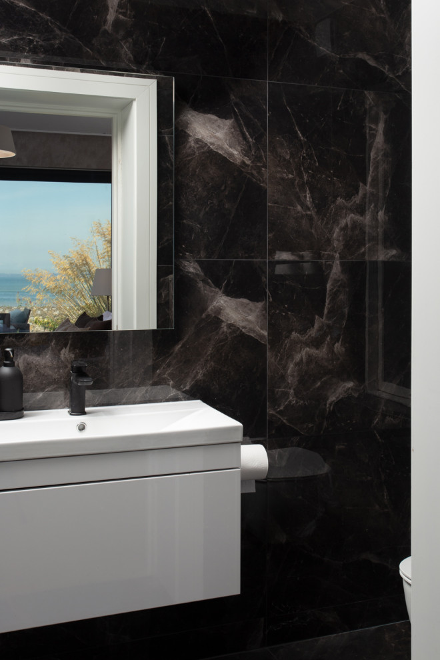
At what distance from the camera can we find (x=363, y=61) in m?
2.51

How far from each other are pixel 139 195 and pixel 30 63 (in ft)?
1.86

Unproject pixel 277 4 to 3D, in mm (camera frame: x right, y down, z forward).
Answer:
(228, -1302, 2367)

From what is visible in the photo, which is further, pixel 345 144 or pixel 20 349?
pixel 345 144

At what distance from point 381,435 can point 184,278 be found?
113 centimetres

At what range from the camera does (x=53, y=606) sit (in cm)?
173

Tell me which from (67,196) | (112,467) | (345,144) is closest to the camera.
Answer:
(112,467)

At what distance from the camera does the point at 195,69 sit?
2258mm

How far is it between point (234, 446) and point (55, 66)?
56.3 inches

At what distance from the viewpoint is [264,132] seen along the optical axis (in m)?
2.38

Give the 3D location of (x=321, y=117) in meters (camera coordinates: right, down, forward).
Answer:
(0.42, -0.88, 2.46)

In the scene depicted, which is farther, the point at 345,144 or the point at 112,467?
the point at 345,144

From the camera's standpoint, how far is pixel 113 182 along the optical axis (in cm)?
215

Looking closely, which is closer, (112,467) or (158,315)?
(112,467)

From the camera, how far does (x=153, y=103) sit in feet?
7.11

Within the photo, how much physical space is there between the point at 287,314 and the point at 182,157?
751 mm

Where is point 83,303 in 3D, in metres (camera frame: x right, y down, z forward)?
(-0.49, -0.10, 2.14)

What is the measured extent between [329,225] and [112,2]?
1183mm

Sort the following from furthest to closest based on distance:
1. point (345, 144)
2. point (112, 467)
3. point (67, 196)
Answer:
point (345, 144) > point (67, 196) > point (112, 467)

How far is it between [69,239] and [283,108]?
1019 millimetres

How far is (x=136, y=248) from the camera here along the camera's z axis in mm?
2186

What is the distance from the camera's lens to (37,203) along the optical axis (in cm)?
208

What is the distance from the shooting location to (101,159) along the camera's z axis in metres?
2.12
